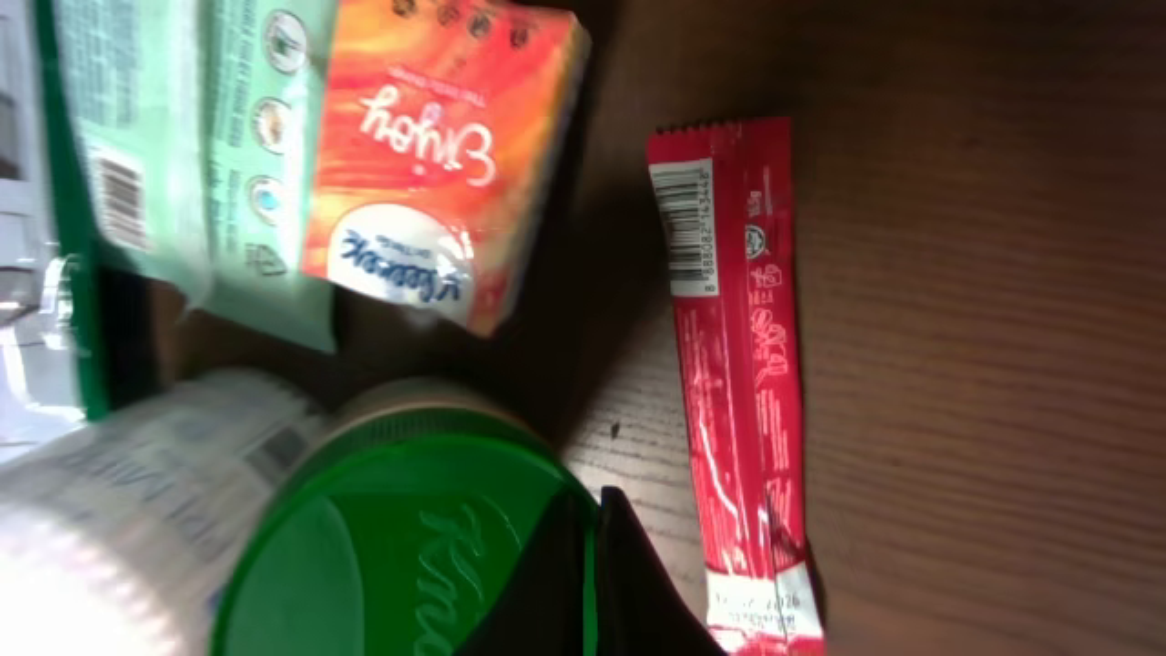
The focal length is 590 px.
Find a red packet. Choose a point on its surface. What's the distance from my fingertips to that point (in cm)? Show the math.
Where the fingertips would meet: at (576, 542), depth ≈ 9.5 cm
Red packet: at (718, 164), depth ≈ 13.9 cm
Ahead = object depth - fingertip depth = 13.9 - 9.5 = 4.4 cm
Right of the fingertips ≈ 3.3 cm
Down from the fingertips ≈ -7.3 cm
Straight-line distance = √(ahead² + right² + down²) = √(4.4² + 3.3² + (-7.3)²) = 9.1 cm
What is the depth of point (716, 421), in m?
0.155
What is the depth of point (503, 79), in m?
0.121
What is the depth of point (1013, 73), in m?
0.131
